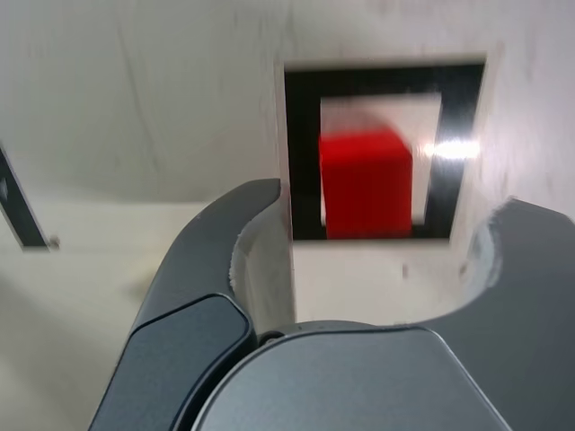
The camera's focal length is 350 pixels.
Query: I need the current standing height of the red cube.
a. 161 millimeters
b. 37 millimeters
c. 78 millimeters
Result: b
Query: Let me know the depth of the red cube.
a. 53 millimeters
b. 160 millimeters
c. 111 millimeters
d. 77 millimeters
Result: b
